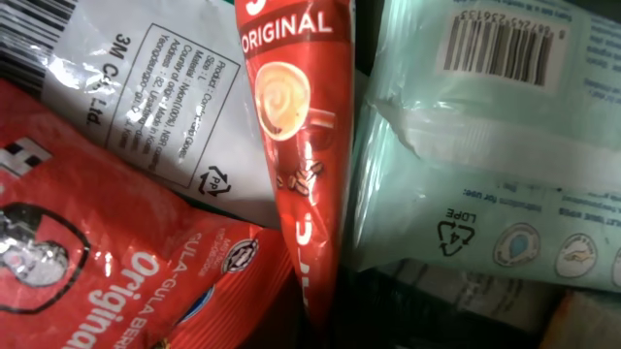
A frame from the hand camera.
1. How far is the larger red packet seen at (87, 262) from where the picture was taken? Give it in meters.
It's 0.057 meters away.
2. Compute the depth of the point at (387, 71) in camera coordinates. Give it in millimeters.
74 millimeters.
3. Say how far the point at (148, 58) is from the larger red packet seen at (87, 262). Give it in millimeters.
approx 46 millimeters
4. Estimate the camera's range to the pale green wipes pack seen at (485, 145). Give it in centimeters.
Roughly 7.2 centimeters from the viewpoint.
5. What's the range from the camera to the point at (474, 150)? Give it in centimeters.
About 7.2 centimeters.
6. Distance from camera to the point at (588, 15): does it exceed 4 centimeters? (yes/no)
Yes.
